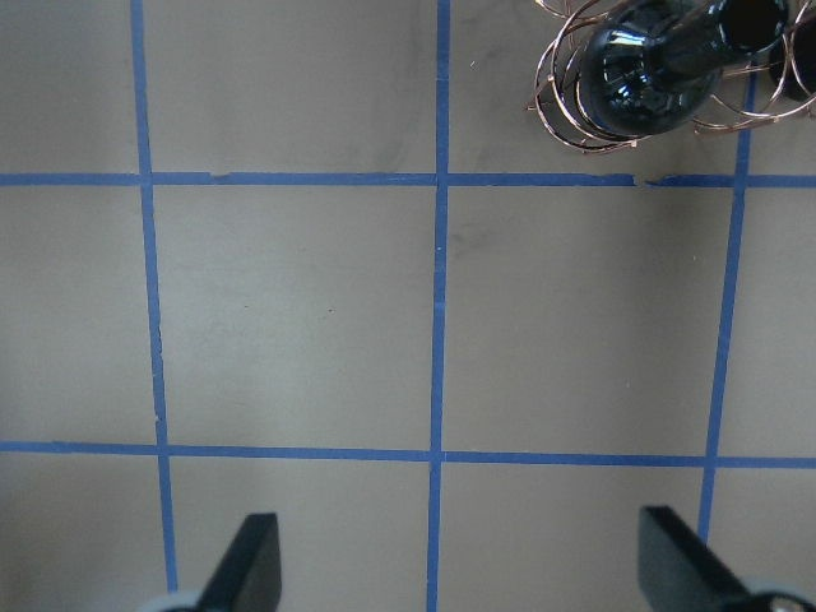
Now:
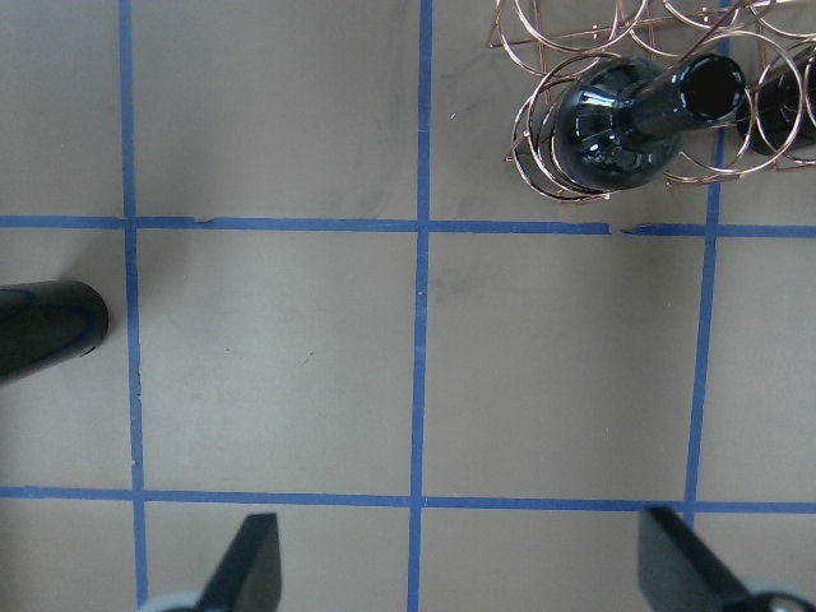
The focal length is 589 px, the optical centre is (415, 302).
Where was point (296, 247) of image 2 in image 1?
[313, 203]
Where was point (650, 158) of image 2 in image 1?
[681, 100]
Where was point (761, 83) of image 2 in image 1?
[798, 22]
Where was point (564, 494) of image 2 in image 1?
[583, 449]
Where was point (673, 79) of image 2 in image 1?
[711, 10]
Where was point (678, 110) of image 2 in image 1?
[716, 43]
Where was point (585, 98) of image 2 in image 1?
[614, 38]
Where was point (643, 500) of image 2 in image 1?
[663, 455]
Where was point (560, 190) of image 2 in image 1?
[584, 139]
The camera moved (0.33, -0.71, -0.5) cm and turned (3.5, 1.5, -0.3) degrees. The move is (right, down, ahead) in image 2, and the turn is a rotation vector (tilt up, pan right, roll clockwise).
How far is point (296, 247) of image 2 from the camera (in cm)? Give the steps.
Same point in image 1: (313, 203)
Lens distortion: small
Corrected for the turn = (313, 203) rotated by (-3.5, -1.5, 0.3) degrees = (298, 239)
Shift in y = 239 - 247 = -8 px, too small to triangulate
Estimated depth ≈ 49.2 cm
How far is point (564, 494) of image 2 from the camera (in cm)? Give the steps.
Same point in image 1: (583, 449)
Lens distortion: small
Corrected for the turn = (583, 449) rotated by (-3.5, -1.5, 0.3) degrees = (568, 488)
Shift in y = 488 - 494 = -6 px, too small to triangulate
Estimated depth ≈ 51.4 cm
